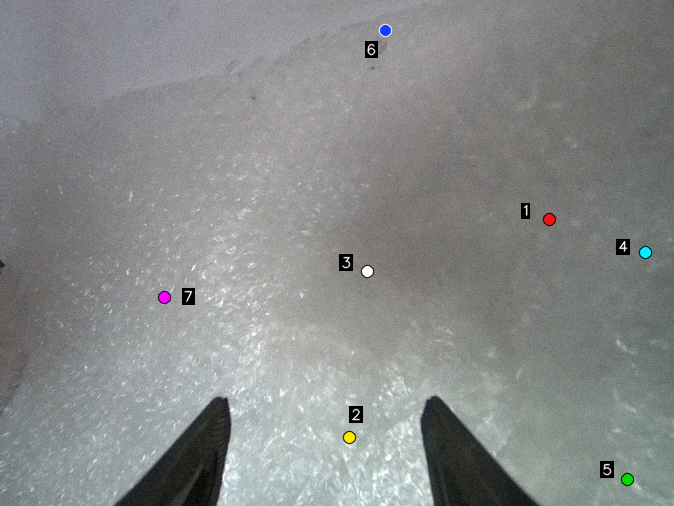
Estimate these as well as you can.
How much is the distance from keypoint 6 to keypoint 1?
around 11.1 centimetres

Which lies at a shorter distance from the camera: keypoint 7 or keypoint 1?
keypoint 1

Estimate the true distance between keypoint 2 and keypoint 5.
around 10.9 centimetres

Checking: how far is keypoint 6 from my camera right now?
around 13.9 centimetres

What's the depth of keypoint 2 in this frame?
around 14.9 centimetres

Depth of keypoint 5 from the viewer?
around 11.1 centimetres

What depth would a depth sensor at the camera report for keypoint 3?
around 14.4 centimetres

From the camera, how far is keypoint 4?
around 10.8 centimetres

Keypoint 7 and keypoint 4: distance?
around 25.0 centimetres

